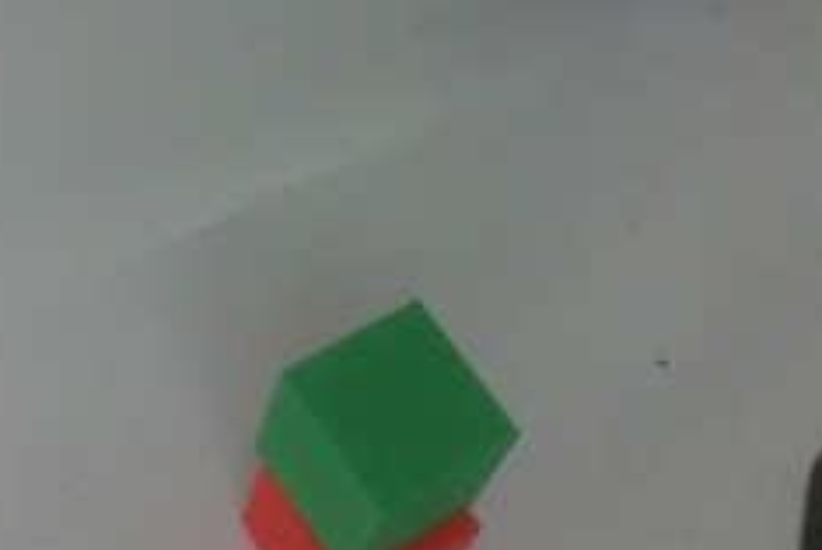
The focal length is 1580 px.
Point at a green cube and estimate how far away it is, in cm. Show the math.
Location: (390, 436)
Endpoints: (326, 348), (440, 520)
Apparent size = √((440 − 326)² + (520 − 348)²) = 206 px
Physical size ≈ 5.8 cm
Distance from the camera = focal length × physical size / apparent size = 1580 × 5.8 / 206 = 44.5 cm
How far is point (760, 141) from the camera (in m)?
0.66
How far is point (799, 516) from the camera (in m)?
0.56
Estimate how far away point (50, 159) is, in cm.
61.8
